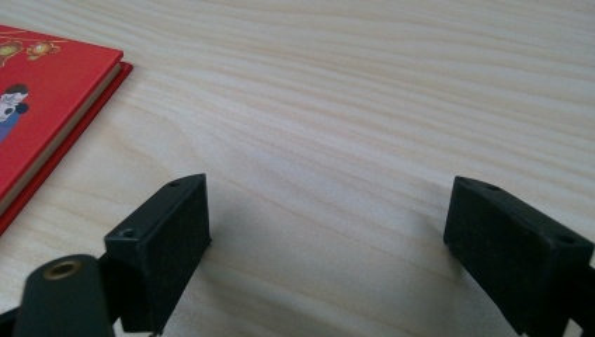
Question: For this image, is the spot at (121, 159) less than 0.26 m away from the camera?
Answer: Yes

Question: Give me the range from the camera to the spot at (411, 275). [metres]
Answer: 0.095 m

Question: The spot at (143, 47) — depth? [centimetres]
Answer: 14.9 cm

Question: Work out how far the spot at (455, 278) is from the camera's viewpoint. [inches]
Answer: 3.7 in

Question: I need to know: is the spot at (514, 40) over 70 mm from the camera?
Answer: Yes

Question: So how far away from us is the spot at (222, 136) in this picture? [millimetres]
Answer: 122 mm

